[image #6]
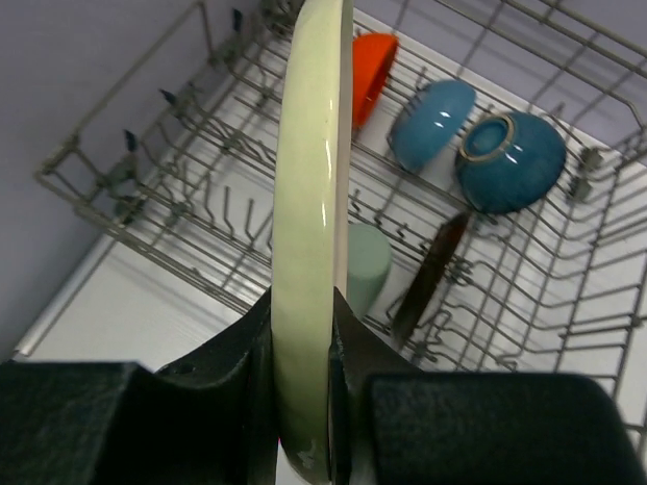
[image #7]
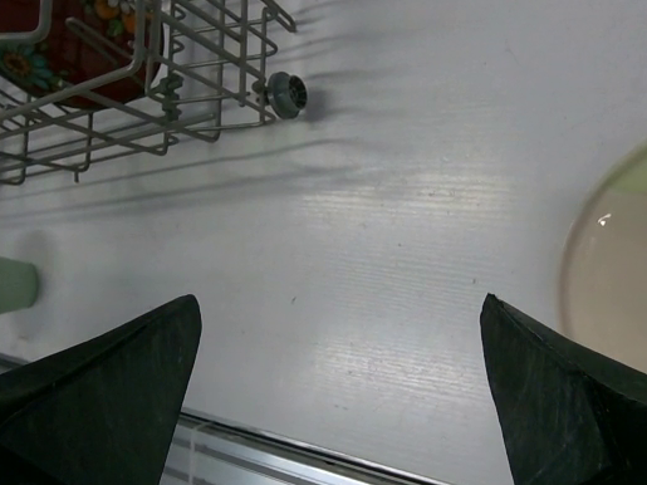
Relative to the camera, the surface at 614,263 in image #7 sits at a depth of 277 mm.
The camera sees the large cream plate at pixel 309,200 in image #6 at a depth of 98 mm.
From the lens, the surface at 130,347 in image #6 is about 444 mm away.
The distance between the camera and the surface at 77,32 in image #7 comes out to 387 mm.
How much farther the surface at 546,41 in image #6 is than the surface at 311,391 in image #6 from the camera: 396 mm.
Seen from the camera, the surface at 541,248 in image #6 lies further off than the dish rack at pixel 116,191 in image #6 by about 89 mm.
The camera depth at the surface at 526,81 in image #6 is 556 mm.
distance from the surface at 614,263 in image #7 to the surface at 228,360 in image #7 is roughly 309 mm
